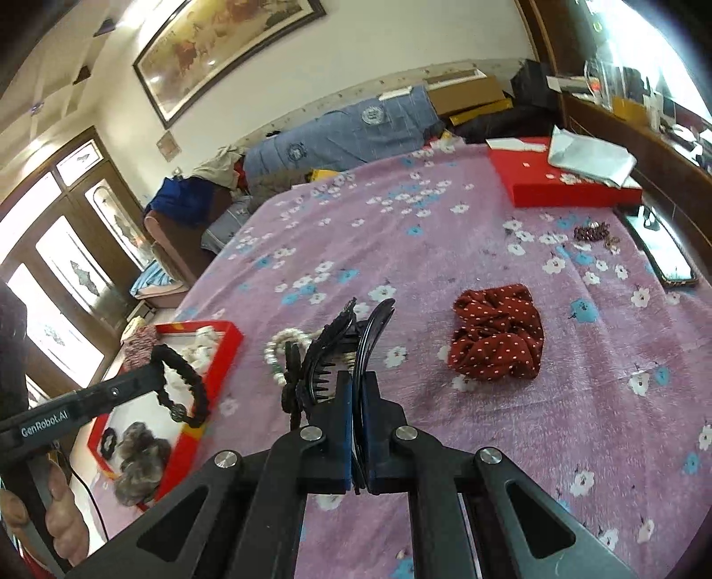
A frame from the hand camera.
What's the distance to the spot at (253, 171) from the camera position?
[A] 175.2 cm
[B] 108.9 cm
-> A
Need depth of the spot at (517, 345) from the camera.
[A] 16.5 cm
[B] 50.6 cm
[C] 28.9 cm
-> A
How far is the spot at (232, 368) located from the spot at (253, 171)?
[A] 89.1 cm
[B] 189.7 cm
-> B
